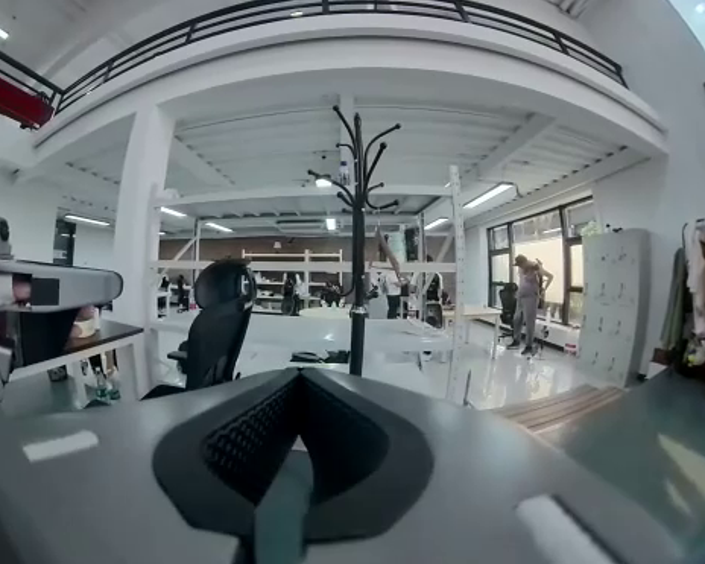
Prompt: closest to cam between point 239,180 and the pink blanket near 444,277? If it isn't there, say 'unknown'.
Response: unknown

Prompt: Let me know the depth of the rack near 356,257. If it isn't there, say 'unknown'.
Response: Approximately 82 cm.

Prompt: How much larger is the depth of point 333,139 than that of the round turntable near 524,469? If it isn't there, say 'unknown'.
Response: unknown

